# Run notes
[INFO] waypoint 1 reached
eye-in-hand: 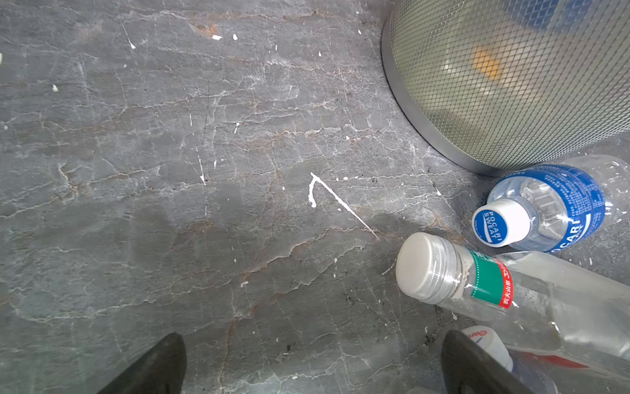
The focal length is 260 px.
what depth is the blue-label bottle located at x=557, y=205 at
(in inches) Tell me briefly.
Approximately 7.3 inches.
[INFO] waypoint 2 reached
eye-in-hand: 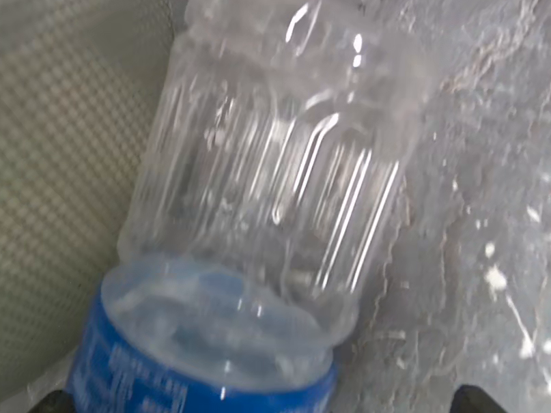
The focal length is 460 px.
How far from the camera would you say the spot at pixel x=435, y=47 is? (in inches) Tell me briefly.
It's roughly 5.2 inches from the lens.
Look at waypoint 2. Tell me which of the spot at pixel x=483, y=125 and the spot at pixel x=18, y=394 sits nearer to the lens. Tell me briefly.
It looks like the spot at pixel x=483, y=125 is nearer.
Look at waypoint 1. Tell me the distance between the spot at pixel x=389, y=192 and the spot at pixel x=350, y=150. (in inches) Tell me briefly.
~1.8 inches
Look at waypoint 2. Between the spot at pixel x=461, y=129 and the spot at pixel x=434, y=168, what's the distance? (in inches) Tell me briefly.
The distance is about 0.5 inches.
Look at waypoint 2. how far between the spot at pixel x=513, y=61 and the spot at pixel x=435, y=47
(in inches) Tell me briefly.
About 0.8 inches.
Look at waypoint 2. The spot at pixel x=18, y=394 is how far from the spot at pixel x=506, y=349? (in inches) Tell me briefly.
Around 7.1 inches.
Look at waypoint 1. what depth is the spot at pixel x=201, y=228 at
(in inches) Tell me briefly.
Around 6.5 inches.
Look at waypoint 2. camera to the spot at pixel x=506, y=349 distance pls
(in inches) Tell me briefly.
The camera is 5.2 inches from the spot at pixel x=506, y=349.
